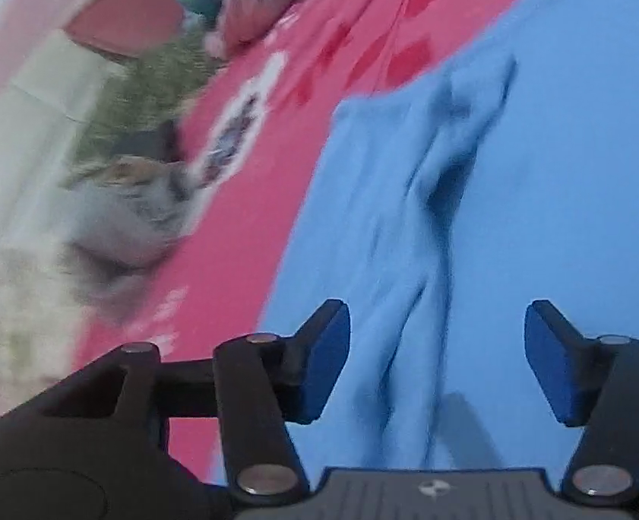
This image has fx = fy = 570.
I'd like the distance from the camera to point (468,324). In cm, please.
20.5 cm.
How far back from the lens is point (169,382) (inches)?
3.6 in.
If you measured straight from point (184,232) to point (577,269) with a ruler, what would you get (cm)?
57.8 cm.
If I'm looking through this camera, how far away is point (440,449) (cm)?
18.7 cm.
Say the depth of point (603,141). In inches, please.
7.1 in.
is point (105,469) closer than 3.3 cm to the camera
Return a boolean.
False
